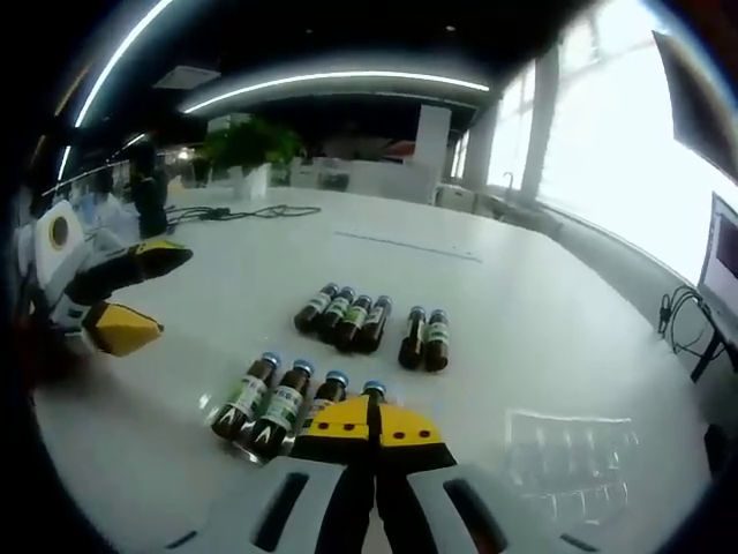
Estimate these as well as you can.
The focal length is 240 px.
3D dist pixel (254, 230) to pixel (315, 307) = 32.8 cm
lens-to-pixel (502, 147) distance = 270.1 cm
depth reading for pixel (528, 141) = 182.3 cm
nearer item, pixel (559, 281) vs pixel (315, 307) = pixel (315, 307)
pixel (254, 230) distance to camera = 43.6 cm
